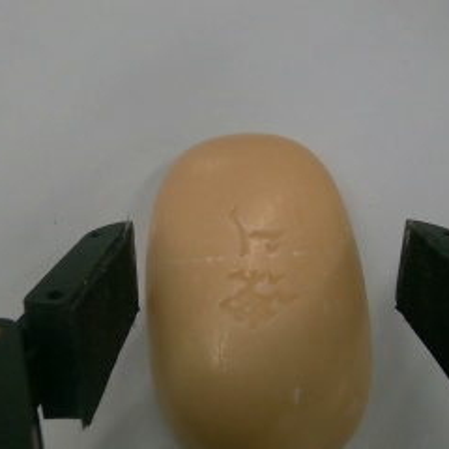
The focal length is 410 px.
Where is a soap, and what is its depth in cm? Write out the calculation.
Position in the image: (257, 315)
Edge pixels: (146, 291), (363, 291)
Size in pixels = 363 - 146 = 217 px
Actual size ≈ 5.5 cm
Depth = focal length × actual size / size in pixels = 410 × 5.5 / 217 = 10.4 cm
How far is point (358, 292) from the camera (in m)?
0.102
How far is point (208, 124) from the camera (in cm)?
14.8
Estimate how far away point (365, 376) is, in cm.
9.7
